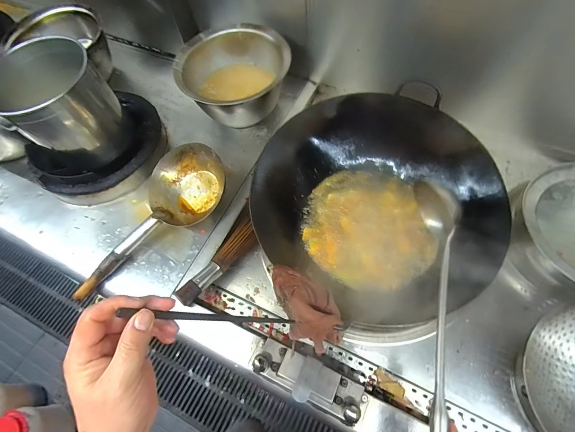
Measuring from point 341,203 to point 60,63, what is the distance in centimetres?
79.6

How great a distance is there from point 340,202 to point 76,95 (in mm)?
626

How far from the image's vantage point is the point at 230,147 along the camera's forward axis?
87.3 centimetres

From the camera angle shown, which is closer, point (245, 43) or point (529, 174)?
point (529, 174)

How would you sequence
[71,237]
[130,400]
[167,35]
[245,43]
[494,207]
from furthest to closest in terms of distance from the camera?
[167,35]
[245,43]
[71,237]
[494,207]
[130,400]

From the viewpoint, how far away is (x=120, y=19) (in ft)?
3.499

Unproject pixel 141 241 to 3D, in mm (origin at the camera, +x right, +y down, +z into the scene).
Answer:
(-342, 59, 715)

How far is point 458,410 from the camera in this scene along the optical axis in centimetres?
58.8

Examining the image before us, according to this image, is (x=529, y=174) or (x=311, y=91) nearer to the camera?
(x=529, y=174)

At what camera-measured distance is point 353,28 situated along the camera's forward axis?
1.029 meters

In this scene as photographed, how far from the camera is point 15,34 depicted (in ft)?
3.243

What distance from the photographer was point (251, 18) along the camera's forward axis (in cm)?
97.4

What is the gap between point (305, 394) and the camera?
524mm

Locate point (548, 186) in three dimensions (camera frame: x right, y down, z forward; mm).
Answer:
(597, -68, 698)

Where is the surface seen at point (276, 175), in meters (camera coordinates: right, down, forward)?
(-0.025, -0.087, 0.663)

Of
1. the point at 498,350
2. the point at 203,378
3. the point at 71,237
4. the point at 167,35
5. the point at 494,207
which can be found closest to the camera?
the point at 494,207

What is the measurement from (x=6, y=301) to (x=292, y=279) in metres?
2.015

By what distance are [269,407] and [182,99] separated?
1.244m

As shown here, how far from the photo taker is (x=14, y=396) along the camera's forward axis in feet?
4.106

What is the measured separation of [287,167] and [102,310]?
0.484 metres

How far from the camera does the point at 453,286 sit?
0.548m

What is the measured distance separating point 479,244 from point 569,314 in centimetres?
25.3
